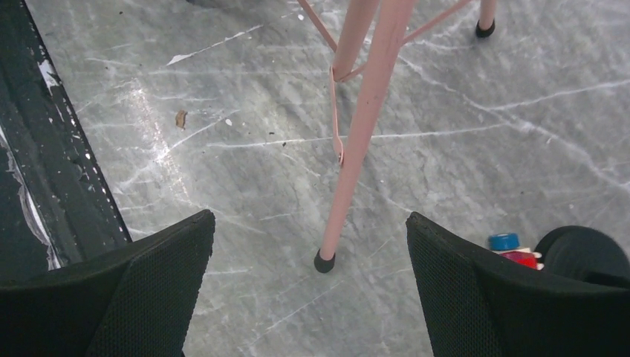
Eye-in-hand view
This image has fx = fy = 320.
how far r the fingers from the pink leg located at x=379, y=70
(A) 0.124 m (B) 0.076 m (C) 0.203 m
-> B
